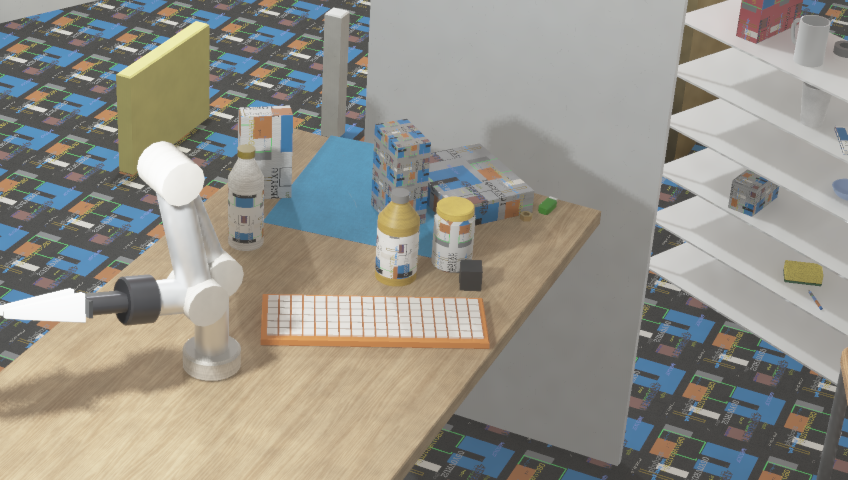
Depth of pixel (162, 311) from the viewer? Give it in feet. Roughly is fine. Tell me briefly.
It's 8 ft away.
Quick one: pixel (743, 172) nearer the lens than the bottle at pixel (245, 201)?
no
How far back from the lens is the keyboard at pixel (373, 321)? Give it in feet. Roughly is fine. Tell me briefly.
Somewhere near 9 ft.
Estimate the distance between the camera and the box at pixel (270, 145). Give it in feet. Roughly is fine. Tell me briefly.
About 10 ft from the camera.
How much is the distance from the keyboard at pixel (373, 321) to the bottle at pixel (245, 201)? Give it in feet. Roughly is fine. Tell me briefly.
Around 1 ft.
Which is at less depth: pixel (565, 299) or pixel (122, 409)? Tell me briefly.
Pixel (122, 409) is closer.
